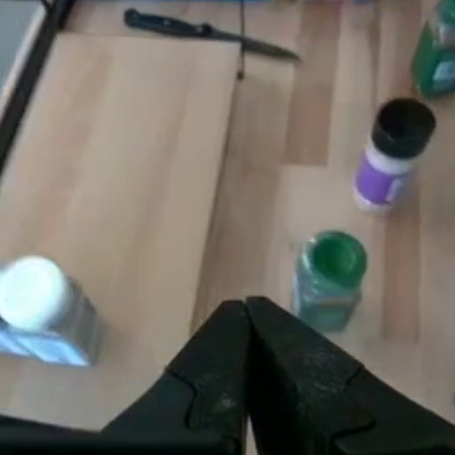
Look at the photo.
The white-lidded jar at x=40, y=304 is approximately 53 millimeters in width.
The camera sees the white-lidded jar at x=40, y=304 at a depth of 338 millimeters.
Seen from the camera, the green-lidded jar at x=450, y=39 lies at a depth of 499 millimeters.
